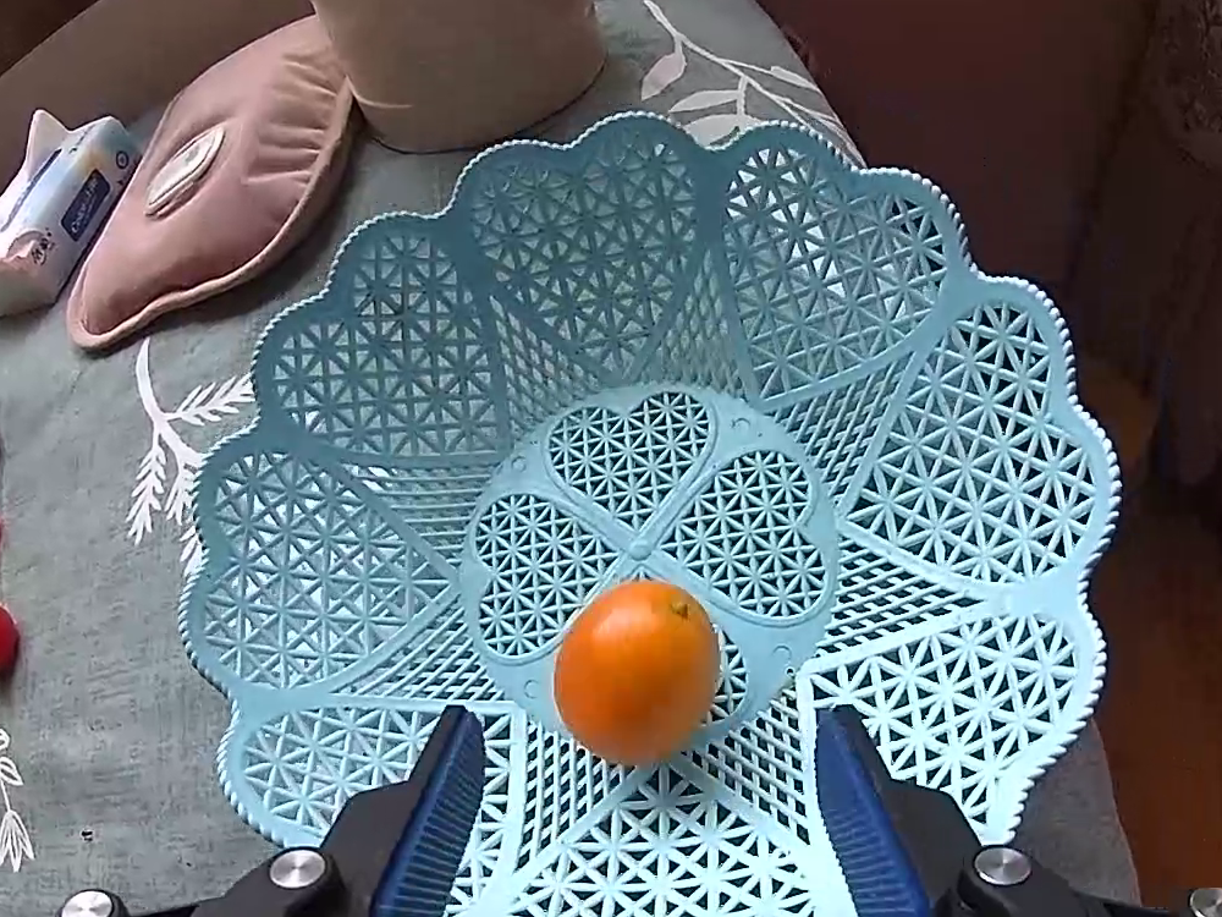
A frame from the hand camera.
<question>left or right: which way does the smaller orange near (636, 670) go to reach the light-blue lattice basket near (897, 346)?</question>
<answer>Right</answer>
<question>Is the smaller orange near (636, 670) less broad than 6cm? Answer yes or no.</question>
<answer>Yes</answer>
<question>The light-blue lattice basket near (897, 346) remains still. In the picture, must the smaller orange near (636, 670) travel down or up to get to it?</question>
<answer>Up</answer>
